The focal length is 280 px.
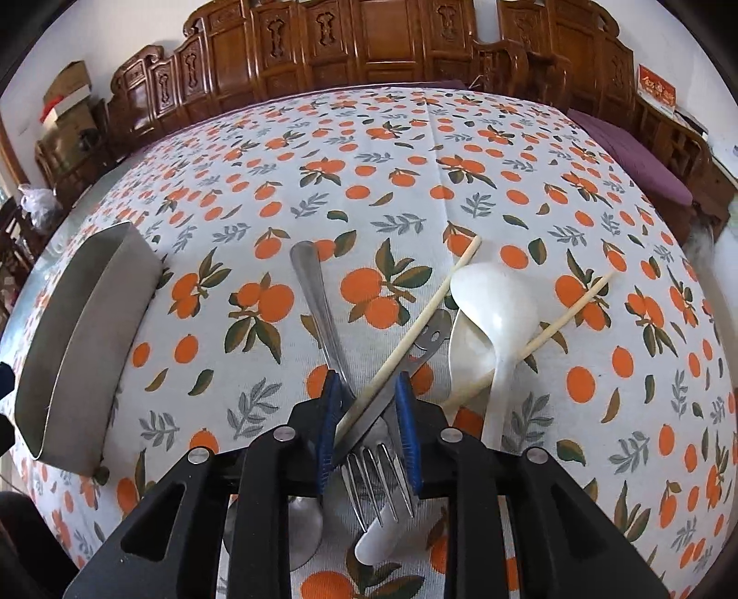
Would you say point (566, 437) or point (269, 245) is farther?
point (269, 245)

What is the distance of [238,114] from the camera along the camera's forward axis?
482 millimetres

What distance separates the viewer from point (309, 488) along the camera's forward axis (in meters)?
0.06

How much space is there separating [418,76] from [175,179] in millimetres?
1011

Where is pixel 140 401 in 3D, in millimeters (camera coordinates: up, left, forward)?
(-61, 154, 140)

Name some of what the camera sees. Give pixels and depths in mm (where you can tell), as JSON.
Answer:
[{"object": "metal fork", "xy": [382, 478], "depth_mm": 111}, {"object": "tray", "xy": [83, 332]}, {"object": "white spoon", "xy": [494, 314], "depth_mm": 127}, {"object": "metal spoon", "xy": [306, 531], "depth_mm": 99}]

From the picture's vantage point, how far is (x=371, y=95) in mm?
416

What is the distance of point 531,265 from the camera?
0.17 metres

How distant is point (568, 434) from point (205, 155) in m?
0.54

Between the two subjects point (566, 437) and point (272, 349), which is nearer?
point (566, 437)

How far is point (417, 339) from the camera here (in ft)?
0.48

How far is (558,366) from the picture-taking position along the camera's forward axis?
0.421ft

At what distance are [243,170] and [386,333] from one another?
27.3 cm

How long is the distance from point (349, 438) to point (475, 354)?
0.237 ft

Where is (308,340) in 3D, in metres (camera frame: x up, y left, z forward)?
(-0.016, 0.032, 0.153)

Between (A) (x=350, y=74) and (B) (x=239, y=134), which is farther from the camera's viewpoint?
(A) (x=350, y=74)

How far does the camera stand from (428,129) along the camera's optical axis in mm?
296

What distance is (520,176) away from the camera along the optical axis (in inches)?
8.92
